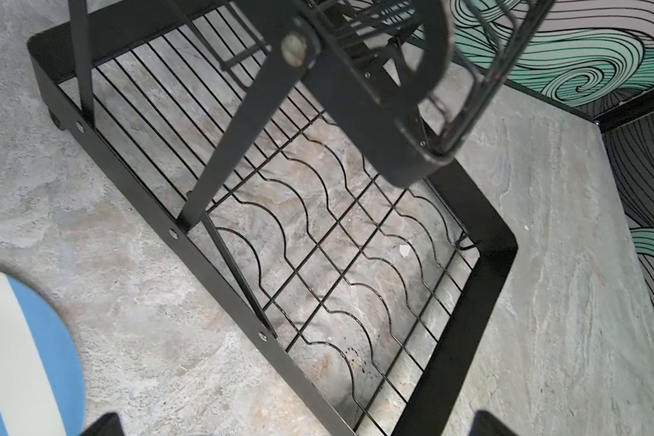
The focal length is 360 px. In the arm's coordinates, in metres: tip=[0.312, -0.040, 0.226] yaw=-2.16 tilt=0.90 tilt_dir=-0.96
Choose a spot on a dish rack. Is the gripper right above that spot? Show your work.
Dish rack: at (269, 95)
Where the gripper would land: (184, 380)
Gap right in the picture ≈ -0.011 m, after correcting for the viewing angle (in raw pixels, the point is right of the landing spot)
Gap up in the picture ≈ 0.091 m
Picture right, in the arm's axes = (cos(yaw), sin(yaw)) = (cos(-2.16), sin(-2.16)) = (-0.556, -0.831)
Picture up, in the arm's axes = (-sin(yaw), cos(yaw)) = (0.831, -0.556)
Move = gap right · picture right + gap up · picture up = -0.011 · (-0.556, -0.831) + 0.091 · (0.831, -0.556) = (0.082, -0.041) m
Goal = tip + move = (0.312, -0.040) + (0.082, -0.041) = (0.394, -0.081) m
Length of the move = √(0.082² + (-0.041)²) = 0.092 m
Lined up (within 0.02 m)? 0.092 ≥ 0.02, so no
